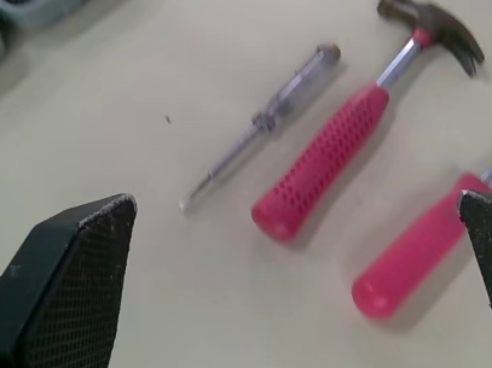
Is the pink handle at column 284, row 208 more than 4.5 cm wide, edge to edge? no
i need the depth for the pink handle at column 284, row 208
No need to be exact. Answer in a sentence. The estimated depth of the pink handle at column 284, row 208 from the camera is 21 cm.
how far away is the screwdriver at column 313, row 77 from the camera in this shot
No need to be exact. Answer in a sentence. Along the camera's viewing axis, the screwdriver at column 313, row 77 is 26 cm out.
